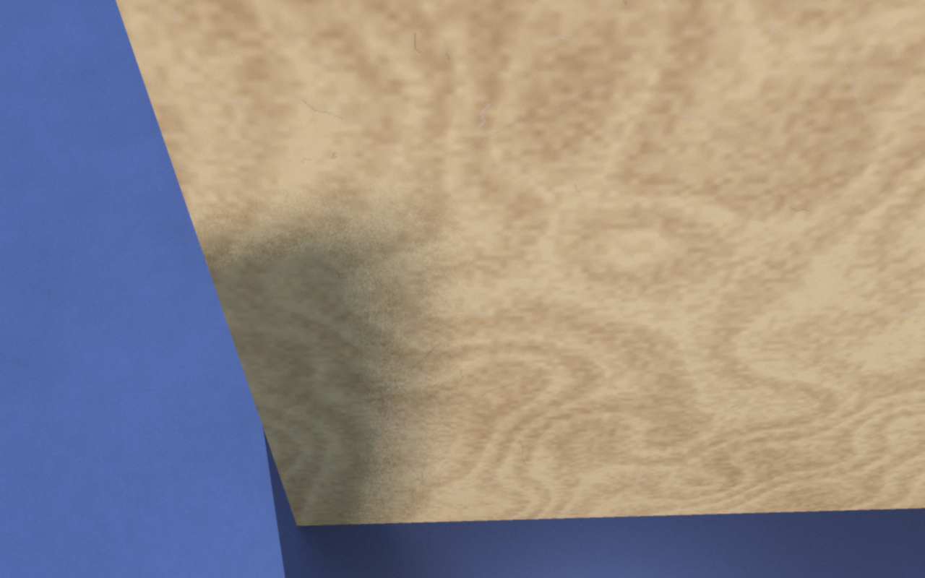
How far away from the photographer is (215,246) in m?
0.13

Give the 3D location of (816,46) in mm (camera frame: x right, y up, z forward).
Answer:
(37, 25, 102)

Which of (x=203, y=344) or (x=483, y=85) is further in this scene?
(x=203, y=344)

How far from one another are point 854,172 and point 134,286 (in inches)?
7.49

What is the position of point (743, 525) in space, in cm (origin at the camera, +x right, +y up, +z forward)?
(6.5, -5.4, 22.4)

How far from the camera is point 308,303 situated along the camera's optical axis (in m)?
0.14

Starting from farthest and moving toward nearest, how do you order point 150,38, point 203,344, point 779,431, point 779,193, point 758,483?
1. point 203,344
2. point 758,483
3. point 779,431
4. point 779,193
5. point 150,38

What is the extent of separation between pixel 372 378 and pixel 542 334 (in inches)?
1.19

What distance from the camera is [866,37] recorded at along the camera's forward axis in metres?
0.10

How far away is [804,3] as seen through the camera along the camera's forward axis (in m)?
0.10

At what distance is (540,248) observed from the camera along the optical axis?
5.18 inches

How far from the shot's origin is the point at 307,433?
0.18 metres

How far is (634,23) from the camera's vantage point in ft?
0.32

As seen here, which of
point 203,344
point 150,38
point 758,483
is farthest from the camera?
point 203,344

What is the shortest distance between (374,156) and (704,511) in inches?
5.69

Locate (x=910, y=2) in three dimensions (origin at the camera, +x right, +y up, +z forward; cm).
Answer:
(4.5, 2.9, 9.8)

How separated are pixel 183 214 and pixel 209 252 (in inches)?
5.73

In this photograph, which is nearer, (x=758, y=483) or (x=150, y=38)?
(x=150, y=38)

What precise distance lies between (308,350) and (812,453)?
0.351ft

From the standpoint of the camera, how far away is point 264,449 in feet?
0.76

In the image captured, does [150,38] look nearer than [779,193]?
Yes

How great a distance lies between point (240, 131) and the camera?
11.0cm
